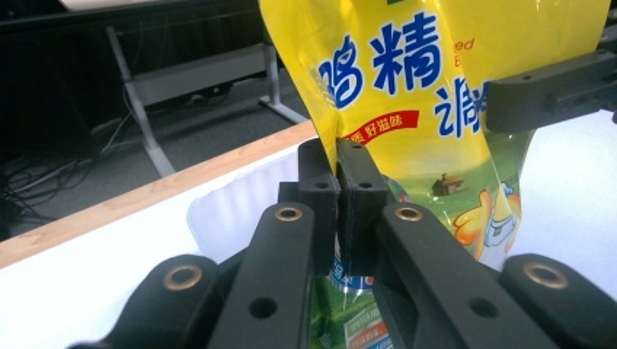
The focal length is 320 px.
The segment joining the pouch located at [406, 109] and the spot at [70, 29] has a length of 1.028 meters.
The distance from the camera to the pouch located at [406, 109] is 0.109 meters.
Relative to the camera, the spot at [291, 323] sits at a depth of 0.046 meters.
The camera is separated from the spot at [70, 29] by 0.817 meters.
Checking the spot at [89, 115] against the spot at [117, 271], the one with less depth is the spot at [117, 271].
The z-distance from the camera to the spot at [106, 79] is 1.597 meters.
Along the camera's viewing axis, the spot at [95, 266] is 0.275 meters out.
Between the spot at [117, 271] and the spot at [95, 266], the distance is 0.022 meters.
